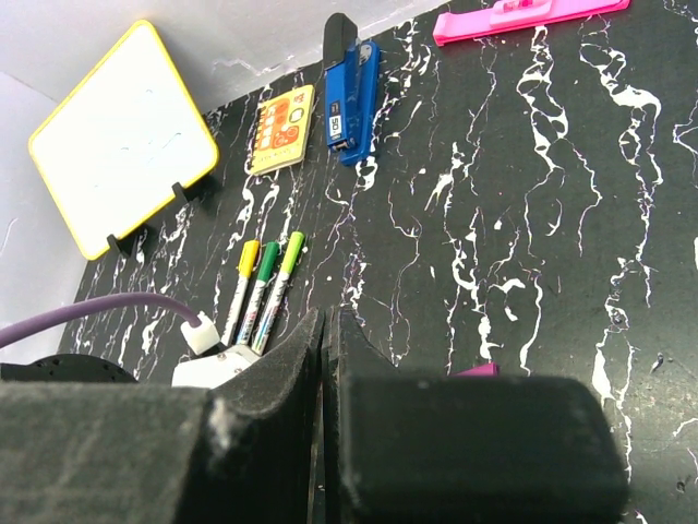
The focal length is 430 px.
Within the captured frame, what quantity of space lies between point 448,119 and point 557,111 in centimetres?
9.1

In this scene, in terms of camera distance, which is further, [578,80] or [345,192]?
[345,192]

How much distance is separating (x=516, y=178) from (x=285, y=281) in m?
0.225

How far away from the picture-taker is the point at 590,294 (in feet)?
0.861

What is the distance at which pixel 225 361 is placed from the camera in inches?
10.38

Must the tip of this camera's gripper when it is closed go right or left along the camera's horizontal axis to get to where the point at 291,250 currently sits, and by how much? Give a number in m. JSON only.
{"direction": "left", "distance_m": 0.049}

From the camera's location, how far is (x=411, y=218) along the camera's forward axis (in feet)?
1.188

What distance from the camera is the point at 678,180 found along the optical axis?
10.07 inches

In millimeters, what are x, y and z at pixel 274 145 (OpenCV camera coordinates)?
(-87, -139, 497)

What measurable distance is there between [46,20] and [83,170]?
19.7 centimetres

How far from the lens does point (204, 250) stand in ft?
1.732

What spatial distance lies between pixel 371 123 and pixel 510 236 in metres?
0.196

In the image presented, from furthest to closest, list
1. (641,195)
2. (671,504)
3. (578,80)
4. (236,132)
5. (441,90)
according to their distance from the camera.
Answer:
(236,132) > (441,90) > (578,80) > (641,195) > (671,504)

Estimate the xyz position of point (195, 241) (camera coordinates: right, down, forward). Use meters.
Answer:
(-0.196, -0.031, 0.546)

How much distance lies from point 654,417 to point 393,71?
372 mm

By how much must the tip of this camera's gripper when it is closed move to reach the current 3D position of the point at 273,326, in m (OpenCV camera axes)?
(-0.066, 0.042, 0.264)

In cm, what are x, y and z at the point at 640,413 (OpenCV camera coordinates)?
(15.7, 7.9, 22.8)

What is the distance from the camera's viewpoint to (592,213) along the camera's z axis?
0.278 meters

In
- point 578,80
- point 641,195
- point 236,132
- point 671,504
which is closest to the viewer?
point 671,504

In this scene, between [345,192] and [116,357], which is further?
[116,357]

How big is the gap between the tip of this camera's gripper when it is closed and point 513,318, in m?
0.180

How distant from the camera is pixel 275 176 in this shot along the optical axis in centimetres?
49.4

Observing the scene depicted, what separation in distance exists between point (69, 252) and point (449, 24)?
692 millimetres

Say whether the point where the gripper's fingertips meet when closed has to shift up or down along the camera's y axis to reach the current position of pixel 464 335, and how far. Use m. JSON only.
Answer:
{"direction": "down", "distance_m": 0.032}

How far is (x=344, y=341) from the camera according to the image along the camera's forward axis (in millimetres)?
105

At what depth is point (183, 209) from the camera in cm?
59.2
